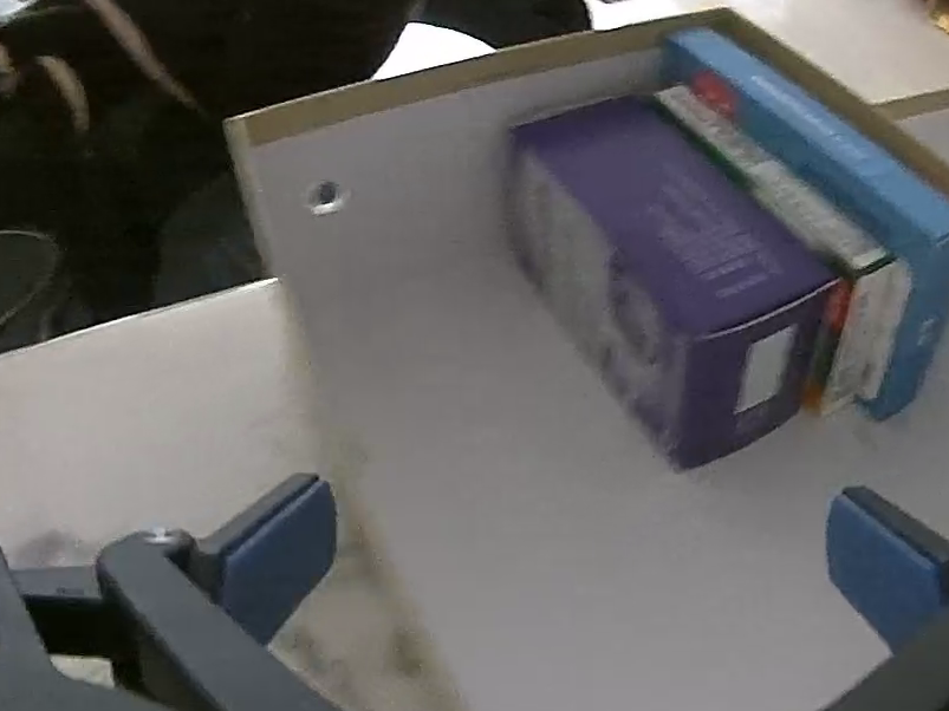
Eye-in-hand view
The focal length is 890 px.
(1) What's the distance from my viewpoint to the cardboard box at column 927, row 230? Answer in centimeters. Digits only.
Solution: 29
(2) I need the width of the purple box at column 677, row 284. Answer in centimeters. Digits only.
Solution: 9
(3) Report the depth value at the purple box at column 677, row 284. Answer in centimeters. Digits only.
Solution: 29
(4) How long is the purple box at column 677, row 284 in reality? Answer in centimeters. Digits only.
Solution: 15
